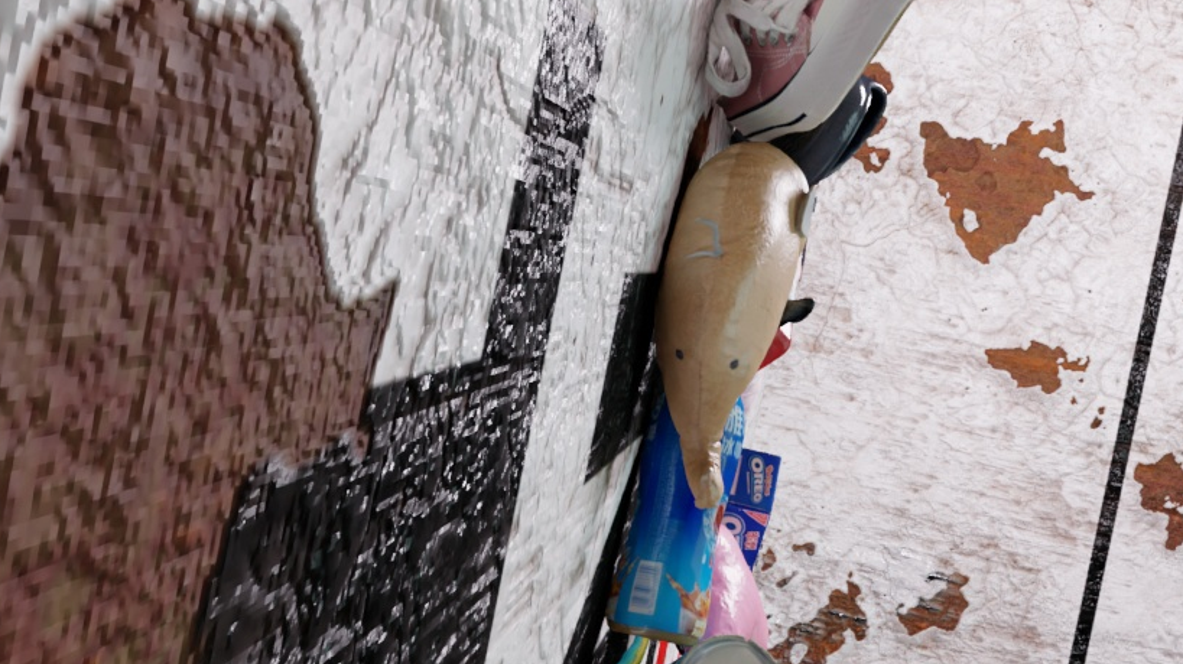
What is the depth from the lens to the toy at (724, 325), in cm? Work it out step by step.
Edge pixels: (777, 147), (692, 496)
Actual size across the line of sight: about 21.4 cm
Size in the image = sqrt((777 - 692)^2 + (496 - 147)^2) = 359 px
Focal length: about 1330 px
Depth = focal length * actual size / size in the image = 1330 * 21.4 / 359 = 79.3 cm
